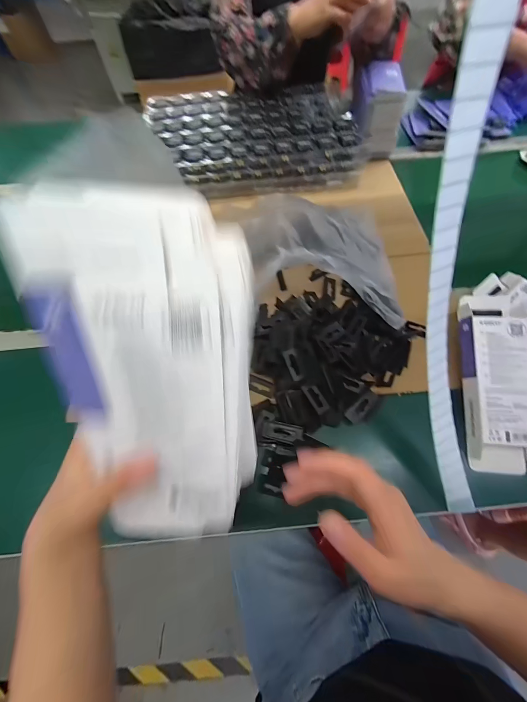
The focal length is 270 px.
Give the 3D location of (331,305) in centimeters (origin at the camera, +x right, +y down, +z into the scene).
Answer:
(11.6, -7.7, 46.5)

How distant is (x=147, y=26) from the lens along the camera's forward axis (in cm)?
151.2

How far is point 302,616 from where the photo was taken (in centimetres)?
43.1

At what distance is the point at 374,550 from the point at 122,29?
100.72 inches

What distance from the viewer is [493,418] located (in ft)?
1.159

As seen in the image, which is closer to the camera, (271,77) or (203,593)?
(271,77)

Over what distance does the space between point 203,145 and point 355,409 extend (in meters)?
0.622

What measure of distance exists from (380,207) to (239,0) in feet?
1.993

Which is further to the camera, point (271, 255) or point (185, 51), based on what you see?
point (185, 51)

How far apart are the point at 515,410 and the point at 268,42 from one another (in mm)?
835

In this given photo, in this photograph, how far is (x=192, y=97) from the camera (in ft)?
2.331

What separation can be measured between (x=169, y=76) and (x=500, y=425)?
243.0cm

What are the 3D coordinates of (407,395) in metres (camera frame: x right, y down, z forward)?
(0.216, 0.067, 0.411)

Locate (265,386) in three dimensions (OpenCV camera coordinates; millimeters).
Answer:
(3, 54, 414)

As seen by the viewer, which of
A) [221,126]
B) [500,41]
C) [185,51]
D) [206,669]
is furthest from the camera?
[185,51]

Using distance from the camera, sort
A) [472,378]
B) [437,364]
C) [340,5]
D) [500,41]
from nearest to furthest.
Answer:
[500,41] → [437,364] → [472,378] → [340,5]

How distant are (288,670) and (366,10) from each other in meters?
1.109

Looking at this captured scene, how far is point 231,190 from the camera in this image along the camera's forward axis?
0.613 metres

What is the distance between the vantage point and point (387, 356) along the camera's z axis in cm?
41.7

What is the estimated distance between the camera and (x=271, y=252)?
0.390 m

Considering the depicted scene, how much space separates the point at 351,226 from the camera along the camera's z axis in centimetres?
46.4

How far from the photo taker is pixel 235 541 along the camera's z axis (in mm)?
515

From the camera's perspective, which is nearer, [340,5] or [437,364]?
[437,364]
